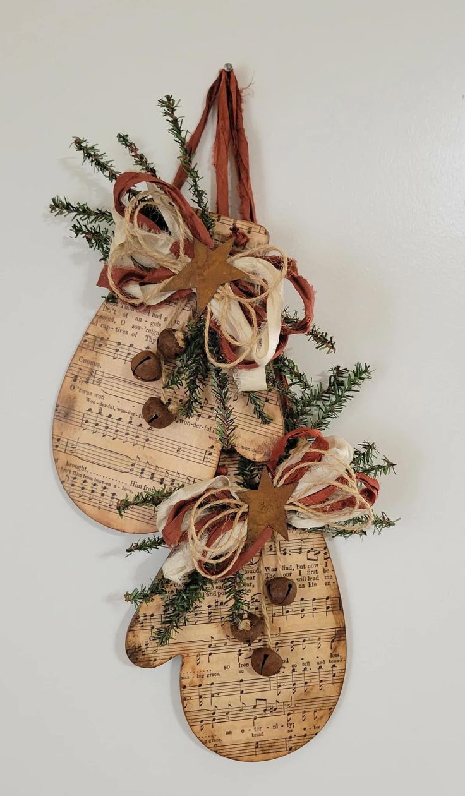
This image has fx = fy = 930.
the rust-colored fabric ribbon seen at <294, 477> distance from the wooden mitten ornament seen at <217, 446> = 5cm
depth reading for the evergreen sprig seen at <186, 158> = 57cm
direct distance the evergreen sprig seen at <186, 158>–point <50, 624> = 32cm
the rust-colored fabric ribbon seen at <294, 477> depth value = 58cm
